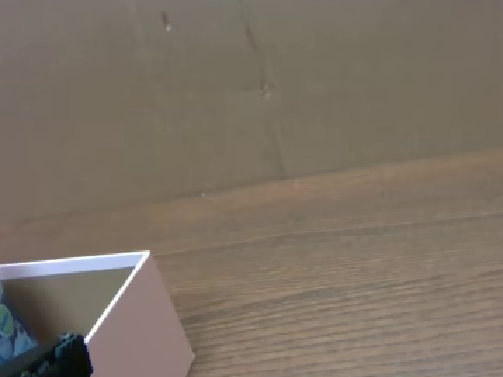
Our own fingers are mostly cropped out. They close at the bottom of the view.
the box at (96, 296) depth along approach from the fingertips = 0.21 meters
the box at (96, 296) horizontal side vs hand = Left
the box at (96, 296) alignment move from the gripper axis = 0.16 meters left and 0.14 meters down
